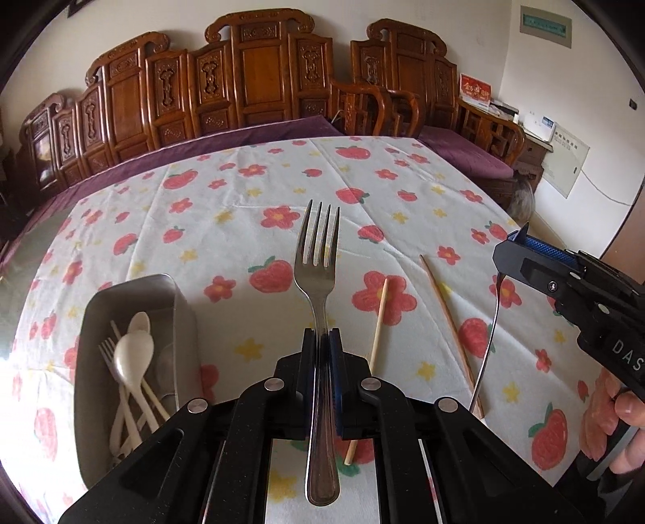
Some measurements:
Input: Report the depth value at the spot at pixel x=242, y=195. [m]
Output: Roughly 0.379 meters.
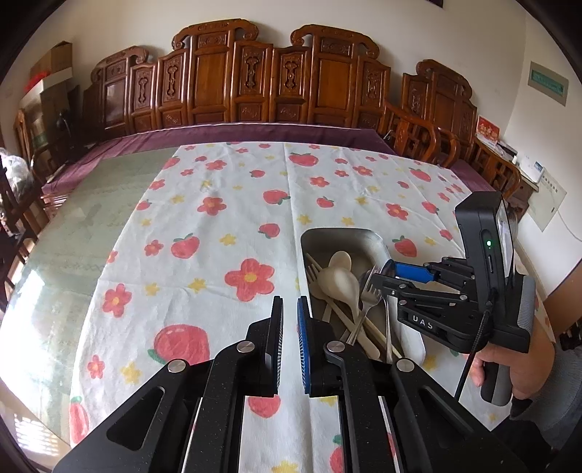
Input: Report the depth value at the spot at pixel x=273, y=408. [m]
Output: Roughly 0.194 meters.
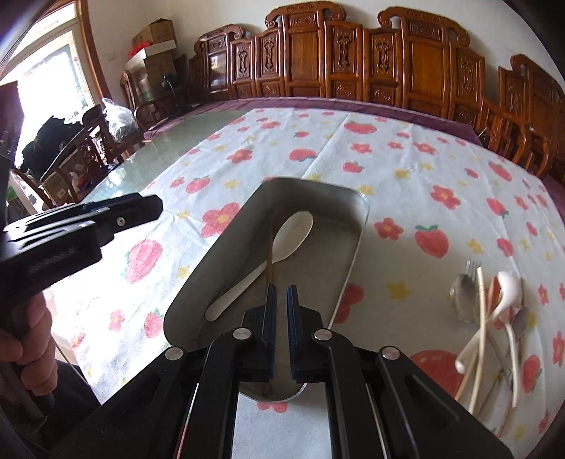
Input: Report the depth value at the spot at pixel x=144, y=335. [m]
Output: Roughly 0.193 meters.
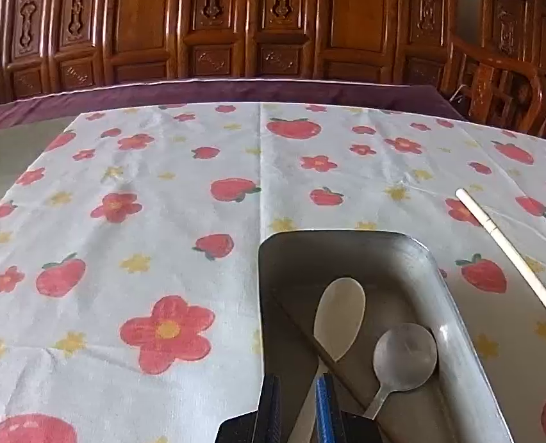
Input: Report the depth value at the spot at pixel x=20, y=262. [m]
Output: Roughly 0.325 meters.
